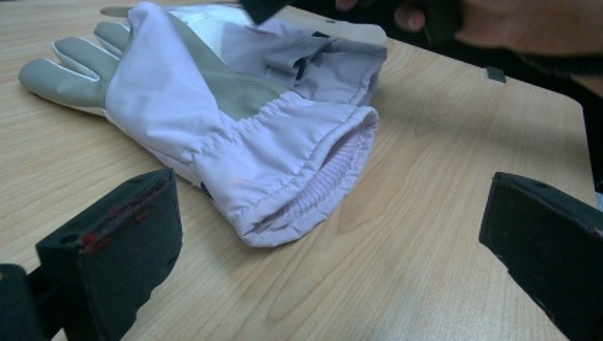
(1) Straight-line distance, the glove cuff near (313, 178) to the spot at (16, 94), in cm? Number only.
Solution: 22.5
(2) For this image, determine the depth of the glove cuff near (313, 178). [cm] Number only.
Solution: 16.0
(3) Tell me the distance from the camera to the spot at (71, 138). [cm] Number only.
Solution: 19.0
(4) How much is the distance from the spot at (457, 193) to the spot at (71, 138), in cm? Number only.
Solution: 24.7
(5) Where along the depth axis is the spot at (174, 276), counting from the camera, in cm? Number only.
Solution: 13.1
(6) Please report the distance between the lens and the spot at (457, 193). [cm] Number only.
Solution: 20.0
